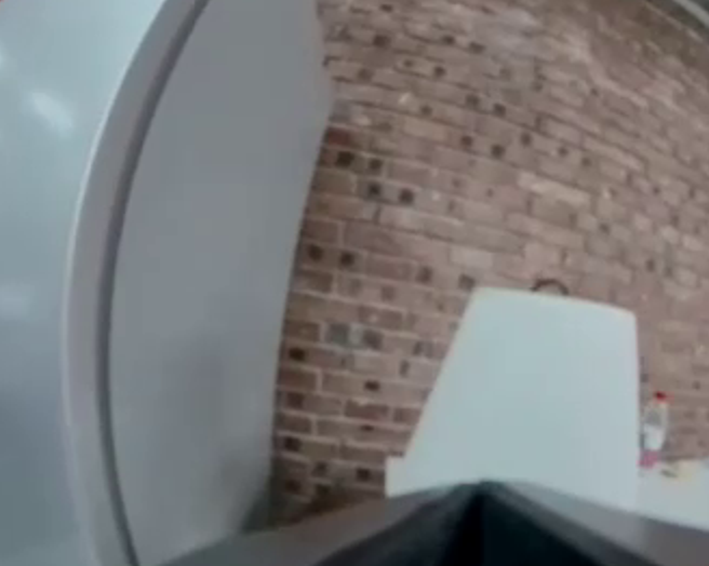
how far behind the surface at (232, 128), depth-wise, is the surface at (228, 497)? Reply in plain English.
Behind the surface at (232, 128), at a greater camera distance, sits the surface at (228, 497), by 0.109 m.
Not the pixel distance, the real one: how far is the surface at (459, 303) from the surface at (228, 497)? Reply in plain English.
In the real scene, the surface at (459, 303) and the surface at (228, 497) are separated by 0.599 m, point to point.
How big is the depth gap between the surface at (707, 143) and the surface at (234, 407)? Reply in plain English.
The extra depth of the surface at (707, 143) over the surface at (234, 407) is 0.152 m.
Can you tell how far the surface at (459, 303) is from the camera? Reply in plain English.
From the viewpoint of this photo, the surface at (459, 303) is 0.735 m away.
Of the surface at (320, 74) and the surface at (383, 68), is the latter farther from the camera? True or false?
true
